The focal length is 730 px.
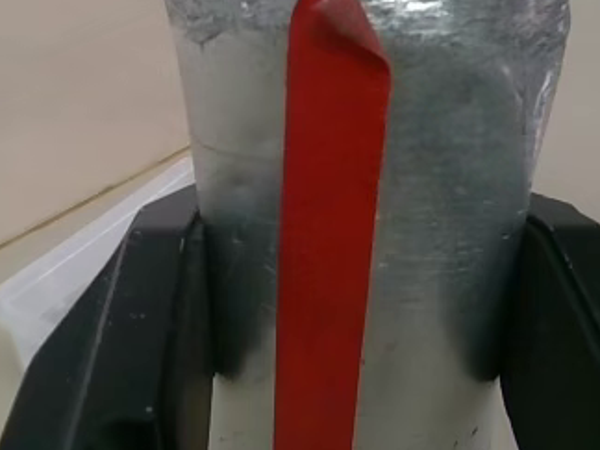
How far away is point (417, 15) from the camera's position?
0.06 m

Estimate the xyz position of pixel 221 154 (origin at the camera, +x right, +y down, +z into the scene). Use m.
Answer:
(-0.008, -0.007, 0.074)

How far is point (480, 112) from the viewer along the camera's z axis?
0.218 ft

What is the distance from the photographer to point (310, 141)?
0.06 meters

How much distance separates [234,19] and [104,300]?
0.096 ft

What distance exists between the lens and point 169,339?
0.07 m

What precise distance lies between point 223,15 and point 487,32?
2.4cm

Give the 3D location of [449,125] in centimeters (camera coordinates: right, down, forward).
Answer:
(1.4, -0.9, 6.6)

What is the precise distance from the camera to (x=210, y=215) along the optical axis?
8.0 centimetres

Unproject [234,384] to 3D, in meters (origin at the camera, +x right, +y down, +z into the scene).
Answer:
(-0.008, 0.019, 0.087)

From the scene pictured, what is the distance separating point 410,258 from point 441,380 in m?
0.02

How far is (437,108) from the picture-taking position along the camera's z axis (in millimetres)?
65

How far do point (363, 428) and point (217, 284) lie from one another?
0.075 feet

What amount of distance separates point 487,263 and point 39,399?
0.04 metres

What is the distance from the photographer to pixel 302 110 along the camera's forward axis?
63 mm

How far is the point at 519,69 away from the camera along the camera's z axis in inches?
2.66

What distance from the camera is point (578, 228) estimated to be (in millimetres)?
80

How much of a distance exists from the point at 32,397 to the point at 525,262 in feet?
0.17
